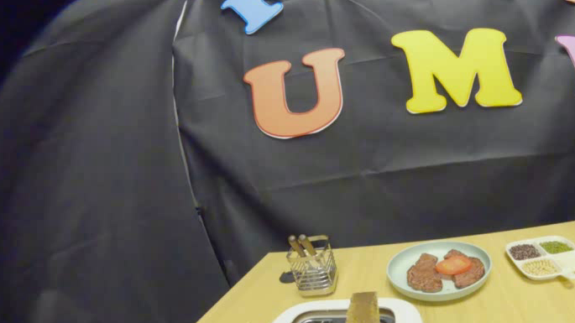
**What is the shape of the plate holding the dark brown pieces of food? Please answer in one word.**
Round

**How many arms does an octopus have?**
An octopus has eight arms.

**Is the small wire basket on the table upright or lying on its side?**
The small wire basket is standing upright.

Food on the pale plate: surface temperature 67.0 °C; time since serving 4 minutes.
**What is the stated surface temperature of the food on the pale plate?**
The stated surface temperature of the food is 67.0 °C.

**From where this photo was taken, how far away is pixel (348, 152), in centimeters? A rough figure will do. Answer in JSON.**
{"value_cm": 77}

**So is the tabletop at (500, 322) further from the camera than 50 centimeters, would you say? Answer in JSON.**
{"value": false}

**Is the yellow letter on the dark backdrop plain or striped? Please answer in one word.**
Plain

